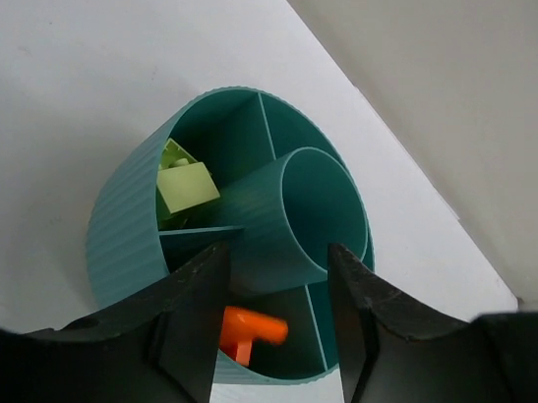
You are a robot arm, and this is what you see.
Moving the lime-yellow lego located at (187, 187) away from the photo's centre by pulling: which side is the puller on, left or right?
left
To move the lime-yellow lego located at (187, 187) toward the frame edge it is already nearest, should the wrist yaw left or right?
right
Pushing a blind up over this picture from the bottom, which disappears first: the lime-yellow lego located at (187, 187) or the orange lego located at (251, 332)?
the orange lego
